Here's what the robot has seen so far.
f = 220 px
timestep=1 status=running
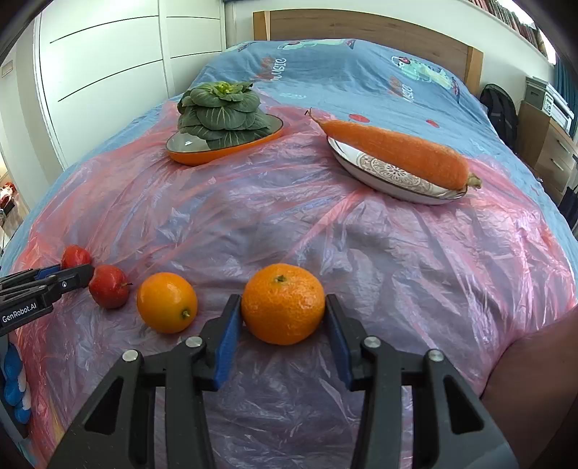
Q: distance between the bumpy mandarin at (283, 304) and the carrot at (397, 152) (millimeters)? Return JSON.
{"estimate_mm": 208}

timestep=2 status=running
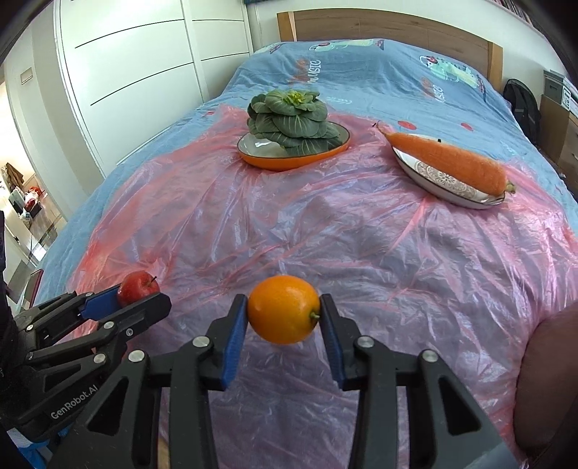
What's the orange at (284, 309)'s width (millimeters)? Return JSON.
{"estimate_mm": 37}

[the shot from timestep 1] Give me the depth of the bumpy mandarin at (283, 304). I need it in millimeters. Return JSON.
{"estimate_mm": 99}

